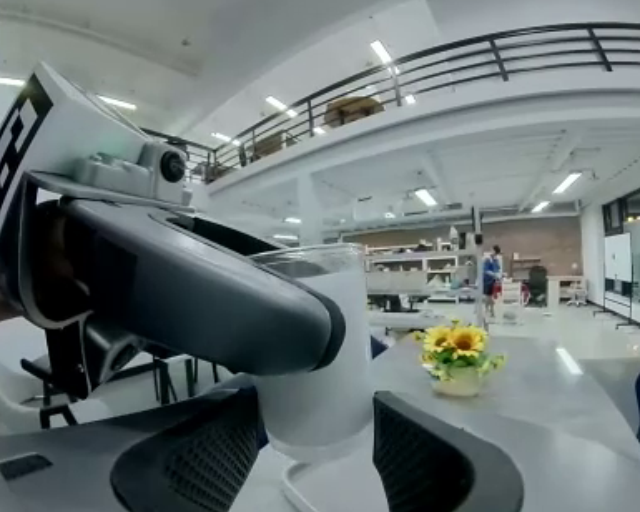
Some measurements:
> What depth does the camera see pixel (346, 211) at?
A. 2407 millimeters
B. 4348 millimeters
B
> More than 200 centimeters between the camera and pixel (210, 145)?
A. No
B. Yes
B
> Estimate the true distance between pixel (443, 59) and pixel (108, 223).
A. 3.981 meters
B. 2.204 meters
A
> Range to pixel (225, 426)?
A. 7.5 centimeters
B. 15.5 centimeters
A
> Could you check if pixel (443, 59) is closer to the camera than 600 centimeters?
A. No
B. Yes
B
